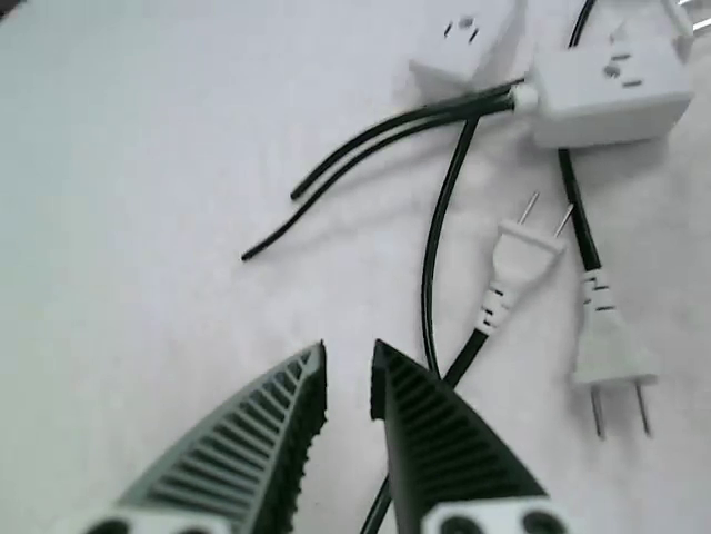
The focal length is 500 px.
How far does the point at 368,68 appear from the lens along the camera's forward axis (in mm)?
249

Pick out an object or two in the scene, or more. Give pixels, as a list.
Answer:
- white outlet box (610, 87)

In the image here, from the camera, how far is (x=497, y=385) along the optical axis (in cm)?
18.4

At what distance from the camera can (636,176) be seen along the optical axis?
18.5cm

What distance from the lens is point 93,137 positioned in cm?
32.7

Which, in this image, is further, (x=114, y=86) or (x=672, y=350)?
(x=114, y=86)

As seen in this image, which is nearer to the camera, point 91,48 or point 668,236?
point 668,236

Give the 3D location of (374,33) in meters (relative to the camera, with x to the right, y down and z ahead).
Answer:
(0.008, -0.117, 0.253)

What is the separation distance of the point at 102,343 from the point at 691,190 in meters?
0.280

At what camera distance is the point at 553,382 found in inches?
6.97

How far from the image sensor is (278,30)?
28.4 cm

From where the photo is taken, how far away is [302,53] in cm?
27.0

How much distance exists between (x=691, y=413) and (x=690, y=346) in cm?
2.1

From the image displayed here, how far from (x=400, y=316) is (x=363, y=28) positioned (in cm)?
15.2

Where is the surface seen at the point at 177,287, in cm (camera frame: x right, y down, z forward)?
(-9.4, 1.1, 26.1)

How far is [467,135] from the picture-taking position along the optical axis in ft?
0.692

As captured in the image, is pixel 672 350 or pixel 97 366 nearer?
pixel 672 350
